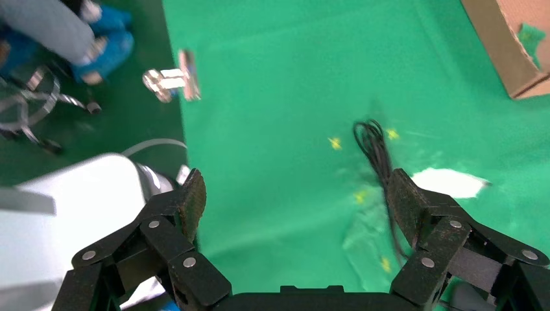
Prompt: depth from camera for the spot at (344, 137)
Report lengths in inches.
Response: Close to 12.9 inches.

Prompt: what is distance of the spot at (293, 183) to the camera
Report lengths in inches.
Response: That's 12.5 inches.

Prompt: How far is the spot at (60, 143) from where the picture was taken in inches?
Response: It's roughly 43.2 inches from the lens.

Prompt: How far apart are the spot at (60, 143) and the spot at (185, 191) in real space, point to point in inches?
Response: 49.8 inches or so.

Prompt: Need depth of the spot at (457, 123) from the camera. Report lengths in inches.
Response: Somewhere near 12.7 inches.

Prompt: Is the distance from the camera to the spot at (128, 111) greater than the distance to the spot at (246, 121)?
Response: Yes.

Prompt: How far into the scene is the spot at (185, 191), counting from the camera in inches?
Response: The spot at (185, 191) sits about 4.9 inches away.

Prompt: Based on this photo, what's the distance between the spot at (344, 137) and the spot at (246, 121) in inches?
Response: It comes to 4.6 inches.

